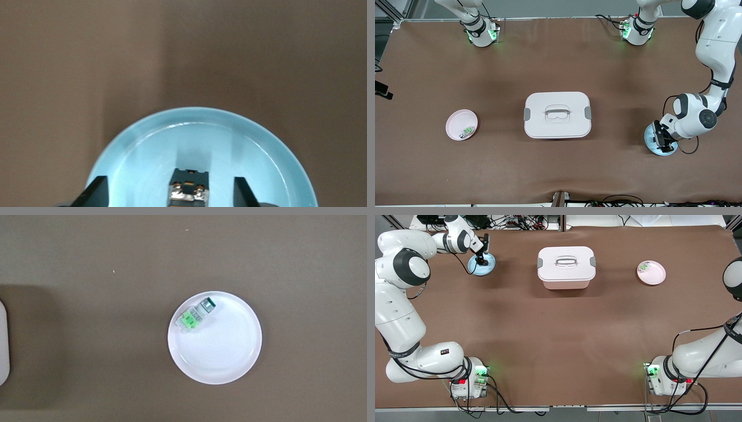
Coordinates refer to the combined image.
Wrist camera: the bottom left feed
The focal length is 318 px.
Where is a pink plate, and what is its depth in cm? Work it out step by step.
Pixel: (227, 350)
Edge pixels: (181, 304), (248, 371)
Size in the image = √((248 - 181)² + (371 - 304)²) = 95 px
Actual size ≈ 18.5 cm
Depth = focal length · actual size / size in the image = 318 · 18.5 / 95 = 61.9 cm
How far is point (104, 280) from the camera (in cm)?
62.8
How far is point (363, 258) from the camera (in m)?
0.62
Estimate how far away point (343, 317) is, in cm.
63.0
